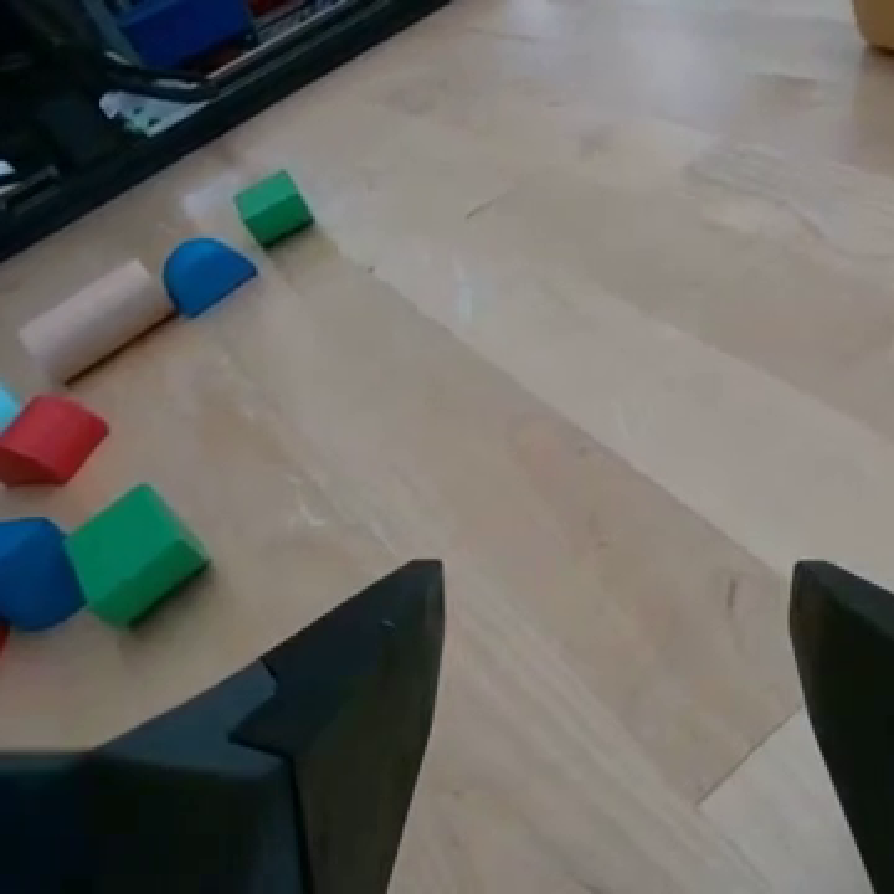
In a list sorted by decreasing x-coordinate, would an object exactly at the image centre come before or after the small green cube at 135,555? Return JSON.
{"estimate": "before"}
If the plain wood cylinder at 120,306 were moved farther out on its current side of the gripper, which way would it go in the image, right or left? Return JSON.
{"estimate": "left"}
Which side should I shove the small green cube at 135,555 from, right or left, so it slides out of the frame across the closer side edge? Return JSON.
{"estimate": "right"}
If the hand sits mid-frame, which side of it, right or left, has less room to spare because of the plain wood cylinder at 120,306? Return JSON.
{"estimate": "left"}
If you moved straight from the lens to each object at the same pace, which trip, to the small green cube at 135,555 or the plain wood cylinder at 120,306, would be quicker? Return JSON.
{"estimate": "the small green cube"}
